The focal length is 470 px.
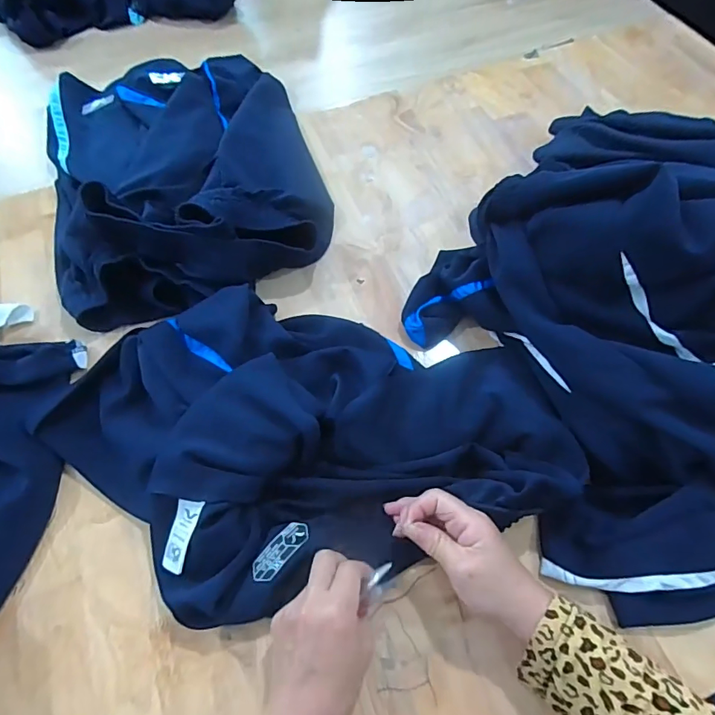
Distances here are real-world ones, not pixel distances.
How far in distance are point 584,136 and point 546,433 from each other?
1.228ft

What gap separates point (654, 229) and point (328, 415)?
0.307 meters

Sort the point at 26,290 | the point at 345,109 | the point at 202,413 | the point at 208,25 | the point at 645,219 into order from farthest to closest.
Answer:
the point at 208,25 > the point at 345,109 > the point at 26,290 > the point at 202,413 > the point at 645,219

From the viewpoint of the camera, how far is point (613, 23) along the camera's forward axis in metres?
0.781

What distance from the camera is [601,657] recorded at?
0.320m

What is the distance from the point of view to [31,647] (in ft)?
1.273

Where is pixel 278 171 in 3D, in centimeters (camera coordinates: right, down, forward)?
(-10.6, -24.9, 62.7)

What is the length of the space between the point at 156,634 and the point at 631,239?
1.680 feet

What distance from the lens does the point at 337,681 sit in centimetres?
32.9

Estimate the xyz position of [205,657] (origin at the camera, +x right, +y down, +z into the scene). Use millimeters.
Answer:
(-126, 248, 387)

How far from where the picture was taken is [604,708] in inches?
12.18

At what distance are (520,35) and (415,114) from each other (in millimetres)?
270

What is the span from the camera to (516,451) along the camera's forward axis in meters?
0.424

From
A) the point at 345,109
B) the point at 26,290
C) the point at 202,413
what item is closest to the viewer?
the point at 202,413

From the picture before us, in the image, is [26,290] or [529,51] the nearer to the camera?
[26,290]

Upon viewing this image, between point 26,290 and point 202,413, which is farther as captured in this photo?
point 26,290

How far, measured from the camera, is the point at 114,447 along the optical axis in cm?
46.4

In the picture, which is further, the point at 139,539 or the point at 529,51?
the point at 529,51

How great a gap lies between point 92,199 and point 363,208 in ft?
1.031

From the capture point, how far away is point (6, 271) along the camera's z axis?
1.921 ft

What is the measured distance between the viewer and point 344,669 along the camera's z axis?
0.333 m

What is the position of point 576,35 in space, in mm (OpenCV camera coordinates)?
(361, -531, 773)

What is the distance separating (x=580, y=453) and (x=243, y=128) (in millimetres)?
583
